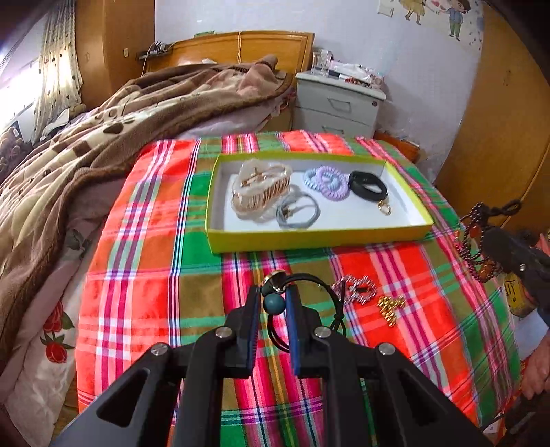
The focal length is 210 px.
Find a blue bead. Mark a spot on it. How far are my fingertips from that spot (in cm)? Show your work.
Where the fingertips would meet: at (271, 291), depth: about 13.1 cm
Blue bead: at (273, 304), depth: about 11.1 cm
Forward = object depth - fingertip depth = 11.1 - 13.1 = -2.0 cm
Right of the fingertips: about 0.1 cm
Down from the fingertips: about 0.2 cm
Distance = sqrt(forward^2 + right^2 + down^2) = sqrt((-2.0)^2 + 0.1^2 + 0.2^2) = 2.0 cm
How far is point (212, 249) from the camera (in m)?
0.21
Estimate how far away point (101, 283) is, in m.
0.17
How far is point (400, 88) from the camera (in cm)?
87.2
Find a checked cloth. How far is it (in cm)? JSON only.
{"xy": [144, 261], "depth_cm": 19.6}
